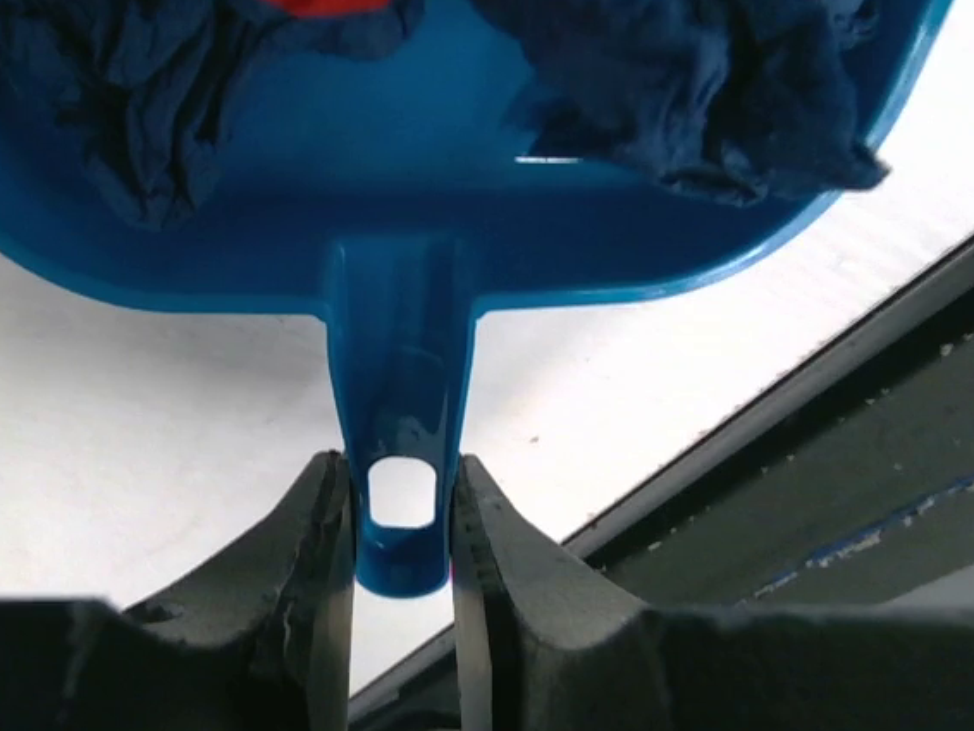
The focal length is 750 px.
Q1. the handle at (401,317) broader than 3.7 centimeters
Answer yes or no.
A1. No.

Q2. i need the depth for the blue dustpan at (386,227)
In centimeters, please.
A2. Looks like 10.8 centimeters.

